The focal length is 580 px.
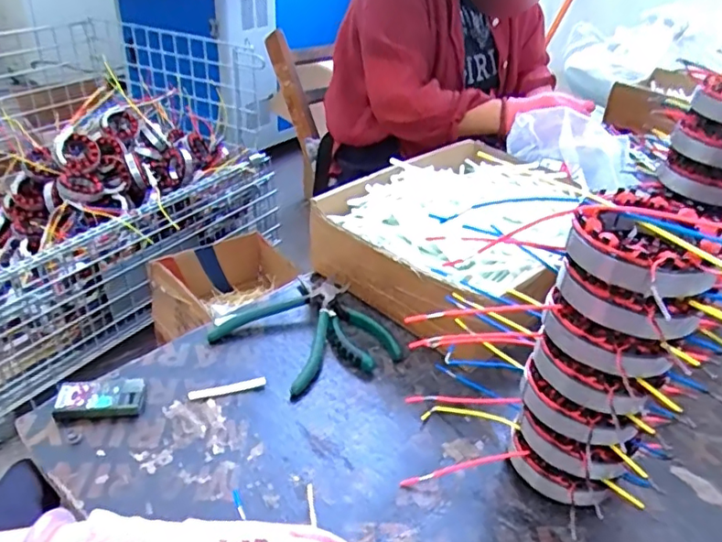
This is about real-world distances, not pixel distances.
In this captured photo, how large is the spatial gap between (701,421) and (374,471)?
31.5 centimetres

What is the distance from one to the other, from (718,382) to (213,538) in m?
0.515

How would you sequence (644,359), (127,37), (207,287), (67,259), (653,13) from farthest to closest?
(127,37) > (653,13) > (207,287) > (67,259) > (644,359)

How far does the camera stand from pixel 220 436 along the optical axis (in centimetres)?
47.3

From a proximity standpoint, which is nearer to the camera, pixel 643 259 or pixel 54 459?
pixel 643 259

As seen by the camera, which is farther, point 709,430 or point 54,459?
point 709,430

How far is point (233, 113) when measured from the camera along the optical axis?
4.742ft

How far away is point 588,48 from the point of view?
1466 millimetres

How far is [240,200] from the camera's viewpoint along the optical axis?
4.677 feet

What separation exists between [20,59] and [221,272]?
104.5cm

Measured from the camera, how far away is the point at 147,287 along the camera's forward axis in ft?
4.023

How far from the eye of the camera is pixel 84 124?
4.448 feet

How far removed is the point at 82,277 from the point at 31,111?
2.446ft

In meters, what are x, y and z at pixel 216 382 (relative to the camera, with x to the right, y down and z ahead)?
(-0.130, 0.100, 0.517)

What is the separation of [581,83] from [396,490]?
1.317m

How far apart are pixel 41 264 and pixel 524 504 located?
958 millimetres

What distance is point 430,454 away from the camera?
476 millimetres

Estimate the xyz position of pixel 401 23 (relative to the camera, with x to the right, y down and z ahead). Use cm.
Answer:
(6.5, -39.9, 92.9)

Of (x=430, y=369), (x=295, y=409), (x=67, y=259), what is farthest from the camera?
(x=67, y=259)

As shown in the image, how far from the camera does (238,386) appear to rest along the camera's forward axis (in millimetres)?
515

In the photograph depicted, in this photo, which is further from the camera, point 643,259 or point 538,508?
point 538,508

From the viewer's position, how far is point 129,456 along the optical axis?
0.450m

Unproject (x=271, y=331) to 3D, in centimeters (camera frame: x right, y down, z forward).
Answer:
(-9.2, 6.2, 59.2)
